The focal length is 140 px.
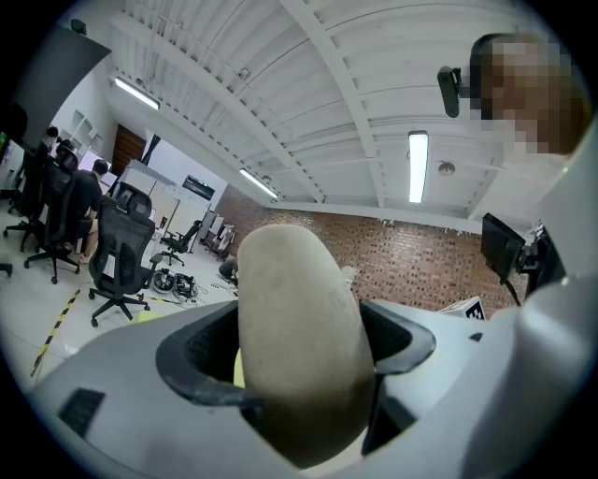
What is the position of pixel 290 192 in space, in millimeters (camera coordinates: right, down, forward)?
(-280, -1243, 4088)

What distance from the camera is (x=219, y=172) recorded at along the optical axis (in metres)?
3.35

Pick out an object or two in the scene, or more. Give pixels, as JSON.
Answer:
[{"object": "white beamed ceiling", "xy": [308, 84]}]

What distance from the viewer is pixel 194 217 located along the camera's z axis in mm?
3754

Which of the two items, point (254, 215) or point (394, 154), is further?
point (254, 215)

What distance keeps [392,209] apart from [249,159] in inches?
132.07

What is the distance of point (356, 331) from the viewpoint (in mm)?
81

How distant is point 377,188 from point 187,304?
3370 millimetres

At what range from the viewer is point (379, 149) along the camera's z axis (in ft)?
5.31

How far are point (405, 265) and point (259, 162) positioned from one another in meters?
3.68

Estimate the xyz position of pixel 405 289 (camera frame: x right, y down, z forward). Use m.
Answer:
(1.712, 0.897, 1.859)

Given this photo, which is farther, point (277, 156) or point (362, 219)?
point (362, 219)

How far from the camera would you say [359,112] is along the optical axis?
3.833 feet

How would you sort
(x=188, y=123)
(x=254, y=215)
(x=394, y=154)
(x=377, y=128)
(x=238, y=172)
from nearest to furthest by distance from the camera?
(x=377, y=128) → (x=394, y=154) → (x=188, y=123) → (x=238, y=172) → (x=254, y=215)

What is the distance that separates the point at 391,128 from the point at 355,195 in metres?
1.73

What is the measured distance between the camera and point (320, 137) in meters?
1.84

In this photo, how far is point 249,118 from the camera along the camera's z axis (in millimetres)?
1718

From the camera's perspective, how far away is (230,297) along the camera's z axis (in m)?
2.29
